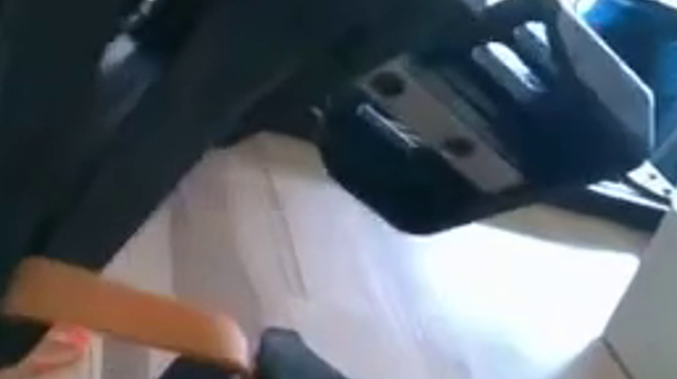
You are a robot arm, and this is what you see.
Which sits further from the lens, the spot at pixel (19, 175) or the spot at pixel (601, 277)? Tell me briefly.
Answer:
That's the spot at pixel (601, 277).
I need to know: is the spot at pixel (341, 22) nearer the camera than the spot at pixel (138, 103) is? Answer yes or no.
Answer:
No.
Checking: how far is the spot at pixel (101, 256) from my camera right now? Tell me briefly.
Answer:
Around 97 millimeters.
